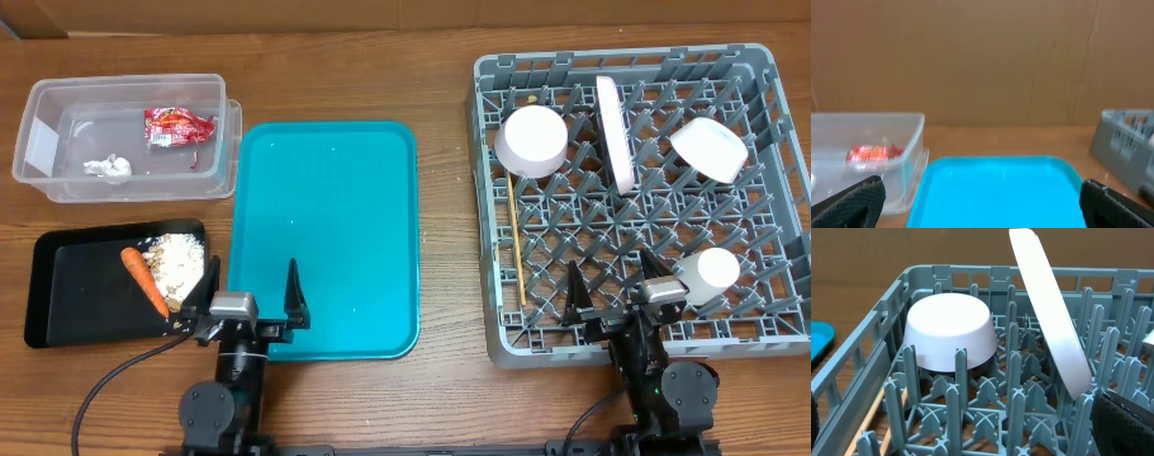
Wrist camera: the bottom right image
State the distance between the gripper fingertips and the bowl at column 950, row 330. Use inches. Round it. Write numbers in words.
nine inches

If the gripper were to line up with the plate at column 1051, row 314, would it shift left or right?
right

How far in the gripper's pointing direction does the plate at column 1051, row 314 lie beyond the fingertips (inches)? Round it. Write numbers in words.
five inches

